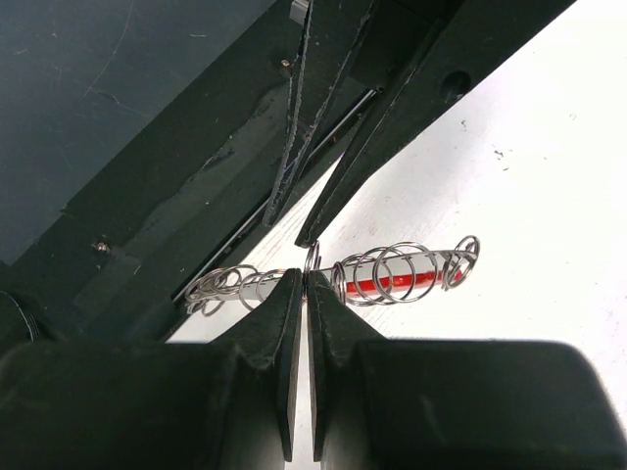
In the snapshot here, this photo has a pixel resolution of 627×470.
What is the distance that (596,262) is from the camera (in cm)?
33.3

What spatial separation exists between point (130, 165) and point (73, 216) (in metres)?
0.068

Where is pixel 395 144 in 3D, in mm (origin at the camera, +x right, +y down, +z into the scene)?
(28, -30, 128)

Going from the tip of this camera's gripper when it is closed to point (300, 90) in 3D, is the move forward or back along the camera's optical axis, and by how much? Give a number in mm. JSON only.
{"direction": "back", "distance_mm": 23}

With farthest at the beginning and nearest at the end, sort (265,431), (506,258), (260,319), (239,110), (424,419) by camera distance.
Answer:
(239,110) → (506,258) → (260,319) → (265,431) → (424,419)

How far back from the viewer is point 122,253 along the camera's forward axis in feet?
1.120

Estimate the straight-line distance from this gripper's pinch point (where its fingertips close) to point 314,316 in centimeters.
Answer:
4.8

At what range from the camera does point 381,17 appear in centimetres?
11.1

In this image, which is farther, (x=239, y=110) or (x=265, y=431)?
(x=239, y=110)

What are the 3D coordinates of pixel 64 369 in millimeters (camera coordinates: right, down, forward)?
(-21, 11, 32)

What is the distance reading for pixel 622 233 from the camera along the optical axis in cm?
33.8

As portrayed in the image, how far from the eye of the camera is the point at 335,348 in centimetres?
7.5

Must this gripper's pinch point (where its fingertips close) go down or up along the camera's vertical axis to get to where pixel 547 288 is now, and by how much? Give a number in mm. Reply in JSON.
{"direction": "down", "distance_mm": 28}

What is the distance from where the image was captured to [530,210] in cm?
34.4

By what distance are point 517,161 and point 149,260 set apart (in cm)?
34.6

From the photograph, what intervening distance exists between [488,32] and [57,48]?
435 mm

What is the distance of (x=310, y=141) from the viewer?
0.133 meters

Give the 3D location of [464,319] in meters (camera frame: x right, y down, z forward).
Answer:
(0.130, 0.073, 0.326)

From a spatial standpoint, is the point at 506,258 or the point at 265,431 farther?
the point at 506,258

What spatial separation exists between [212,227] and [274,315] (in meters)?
0.263

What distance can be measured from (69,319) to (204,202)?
154mm

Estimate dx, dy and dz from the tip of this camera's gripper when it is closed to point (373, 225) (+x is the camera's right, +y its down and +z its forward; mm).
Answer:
(58, -26, 194)

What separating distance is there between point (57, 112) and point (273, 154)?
0.709 feet

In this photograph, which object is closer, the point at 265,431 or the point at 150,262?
the point at 265,431

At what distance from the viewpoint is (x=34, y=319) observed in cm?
32.8

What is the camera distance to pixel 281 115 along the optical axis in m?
0.366

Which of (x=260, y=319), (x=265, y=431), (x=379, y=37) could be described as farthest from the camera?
(x=379, y=37)
